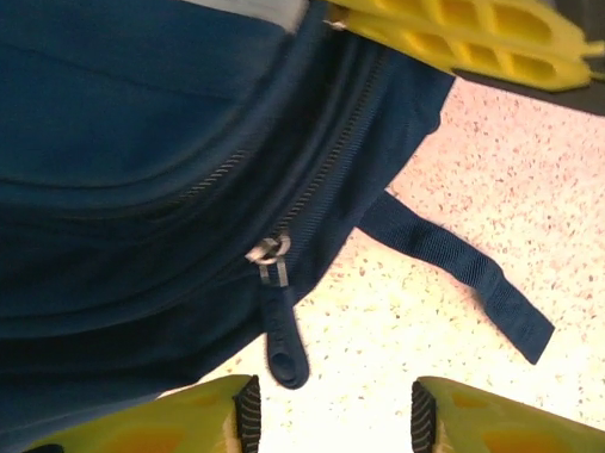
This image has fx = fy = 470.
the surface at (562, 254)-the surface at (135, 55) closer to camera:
surface at (135, 55)
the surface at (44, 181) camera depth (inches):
3.9
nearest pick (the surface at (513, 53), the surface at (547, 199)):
surface at (513, 53)
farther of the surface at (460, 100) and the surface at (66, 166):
surface at (460, 100)
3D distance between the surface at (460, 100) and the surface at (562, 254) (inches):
4.1
